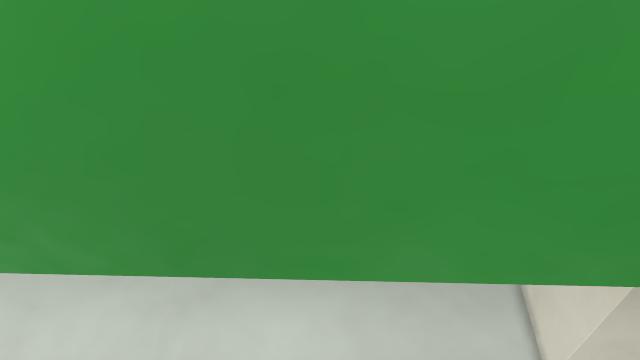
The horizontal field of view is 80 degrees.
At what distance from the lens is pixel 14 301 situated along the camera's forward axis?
1439 millimetres

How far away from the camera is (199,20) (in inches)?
5.52

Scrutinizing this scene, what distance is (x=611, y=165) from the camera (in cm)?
17.0

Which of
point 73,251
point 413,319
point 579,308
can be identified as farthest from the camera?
point 413,319

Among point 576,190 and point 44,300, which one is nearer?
point 576,190

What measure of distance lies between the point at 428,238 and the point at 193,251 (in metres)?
0.15

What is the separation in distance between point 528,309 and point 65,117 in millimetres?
1309

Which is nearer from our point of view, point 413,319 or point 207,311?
point 413,319

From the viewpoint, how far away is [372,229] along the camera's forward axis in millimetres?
221

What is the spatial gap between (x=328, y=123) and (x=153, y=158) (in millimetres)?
93

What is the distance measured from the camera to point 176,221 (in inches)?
9.21

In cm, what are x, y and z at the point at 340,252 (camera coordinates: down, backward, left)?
(4.5, -24.1, -1.3)

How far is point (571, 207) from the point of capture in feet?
0.63

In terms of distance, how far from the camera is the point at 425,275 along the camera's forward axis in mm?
251

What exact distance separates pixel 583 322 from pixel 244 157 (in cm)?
95.7

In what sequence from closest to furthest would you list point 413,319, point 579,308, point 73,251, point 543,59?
point 543,59 → point 73,251 → point 579,308 → point 413,319

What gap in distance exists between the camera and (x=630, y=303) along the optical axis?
71.4 centimetres

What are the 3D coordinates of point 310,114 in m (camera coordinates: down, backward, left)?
(-0.028, -0.166, 0.004)

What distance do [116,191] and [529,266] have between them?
247 millimetres

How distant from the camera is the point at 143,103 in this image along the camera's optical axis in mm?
170

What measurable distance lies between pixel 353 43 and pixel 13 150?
0.19 metres

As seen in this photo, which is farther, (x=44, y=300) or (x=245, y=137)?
(x=44, y=300)

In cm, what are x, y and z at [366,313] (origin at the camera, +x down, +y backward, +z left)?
(42.8, -123.3, -14.9)
